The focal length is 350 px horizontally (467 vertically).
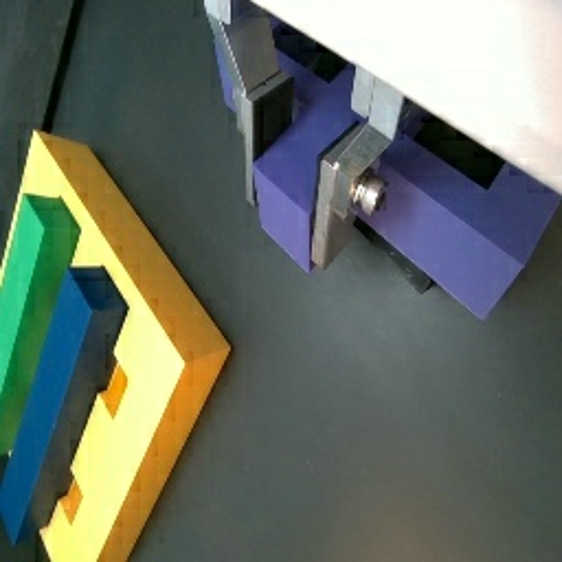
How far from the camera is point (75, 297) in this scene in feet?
0.777

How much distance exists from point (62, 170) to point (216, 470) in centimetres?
23.2

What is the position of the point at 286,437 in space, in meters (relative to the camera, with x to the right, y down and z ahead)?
(0.009, 0.085, 0.251)

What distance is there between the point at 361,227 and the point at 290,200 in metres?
0.053

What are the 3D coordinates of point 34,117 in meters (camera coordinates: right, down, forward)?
(-0.267, -0.138, 0.378)

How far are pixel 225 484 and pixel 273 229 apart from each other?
0.626ft

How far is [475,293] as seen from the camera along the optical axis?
0.130 m

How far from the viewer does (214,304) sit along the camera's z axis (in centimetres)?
28.0

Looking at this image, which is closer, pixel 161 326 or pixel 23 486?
pixel 161 326

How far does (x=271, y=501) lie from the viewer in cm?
25.9

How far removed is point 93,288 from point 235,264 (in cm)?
10.3

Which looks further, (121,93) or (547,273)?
(121,93)

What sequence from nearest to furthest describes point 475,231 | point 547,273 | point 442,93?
point 442,93 → point 475,231 → point 547,273

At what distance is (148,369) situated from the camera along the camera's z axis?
0.243 metres

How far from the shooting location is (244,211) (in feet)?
0.861

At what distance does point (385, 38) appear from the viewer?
0.234 feet

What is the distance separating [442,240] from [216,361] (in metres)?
0.174

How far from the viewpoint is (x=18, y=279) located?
0.276 m

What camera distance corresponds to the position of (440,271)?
0.451 ft

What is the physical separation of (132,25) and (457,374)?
13.63 inches

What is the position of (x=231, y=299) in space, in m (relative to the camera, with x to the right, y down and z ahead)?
(-0.034, 0.010, 0.271)

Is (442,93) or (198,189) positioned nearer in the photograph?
(442,93)

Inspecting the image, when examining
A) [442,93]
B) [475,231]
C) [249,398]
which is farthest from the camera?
[249,398]
